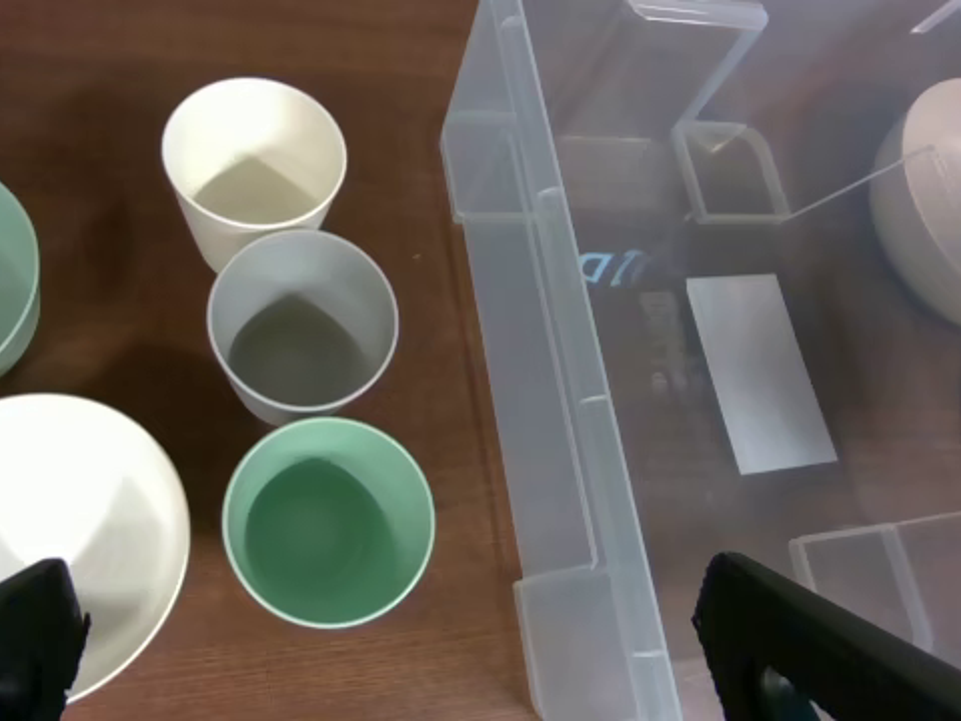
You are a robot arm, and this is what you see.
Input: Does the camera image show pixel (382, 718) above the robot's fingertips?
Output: No.
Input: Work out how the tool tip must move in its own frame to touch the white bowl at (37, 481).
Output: 6.4 inches left; 4.1 inches down; 6.5 inches forward.
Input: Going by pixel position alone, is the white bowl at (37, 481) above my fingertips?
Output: Yes.
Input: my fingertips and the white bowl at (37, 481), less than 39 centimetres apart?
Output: Yes.
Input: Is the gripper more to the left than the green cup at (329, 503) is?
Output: No.
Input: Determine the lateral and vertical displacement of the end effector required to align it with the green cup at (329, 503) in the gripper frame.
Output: 1.3 inches left; 5.0 inches down.
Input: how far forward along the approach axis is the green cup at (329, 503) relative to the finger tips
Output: 7.2 inches.
